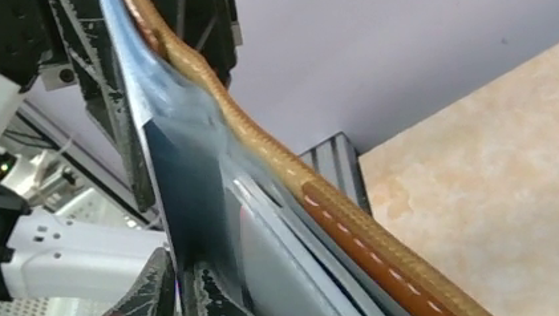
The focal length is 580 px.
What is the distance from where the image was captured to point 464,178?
59.5 cm

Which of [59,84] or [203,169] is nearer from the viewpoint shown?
[203,169]

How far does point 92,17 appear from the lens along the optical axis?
0.161 metres

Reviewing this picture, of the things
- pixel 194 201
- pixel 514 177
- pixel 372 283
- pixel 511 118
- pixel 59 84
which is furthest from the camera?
pixel 511 118

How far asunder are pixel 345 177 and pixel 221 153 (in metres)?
0.608

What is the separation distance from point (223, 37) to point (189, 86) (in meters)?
0.107

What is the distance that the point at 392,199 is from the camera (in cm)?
63.6

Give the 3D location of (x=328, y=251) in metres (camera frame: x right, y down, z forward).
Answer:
(0.007, 0.015, 0.094)

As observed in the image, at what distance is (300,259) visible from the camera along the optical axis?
0.097 metres

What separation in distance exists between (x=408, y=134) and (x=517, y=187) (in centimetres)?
16.2

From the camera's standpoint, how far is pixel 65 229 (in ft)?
1.455

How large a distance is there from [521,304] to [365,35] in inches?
13.45

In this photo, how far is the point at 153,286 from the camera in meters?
0.107

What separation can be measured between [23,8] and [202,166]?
0.221m

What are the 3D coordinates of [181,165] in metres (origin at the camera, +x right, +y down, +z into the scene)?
(-0.019, 0.001, 0.109)

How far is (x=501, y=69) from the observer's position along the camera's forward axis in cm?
71.7

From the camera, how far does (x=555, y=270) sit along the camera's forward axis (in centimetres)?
47.8

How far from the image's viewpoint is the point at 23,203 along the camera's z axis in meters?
0.451

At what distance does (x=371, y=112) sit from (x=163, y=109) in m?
0.657

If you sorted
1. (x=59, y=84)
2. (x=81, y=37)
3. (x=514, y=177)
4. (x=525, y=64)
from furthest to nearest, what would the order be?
1. (x=525, y=64)
2. (x=514, y=177)
3. (x=59, y=84)
4. (x=81, y=37)

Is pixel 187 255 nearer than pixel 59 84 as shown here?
Yes

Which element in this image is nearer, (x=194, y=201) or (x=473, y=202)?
(x=194, y=201)

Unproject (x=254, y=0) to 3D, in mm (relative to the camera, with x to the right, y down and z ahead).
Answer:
(-31, -176, 651)
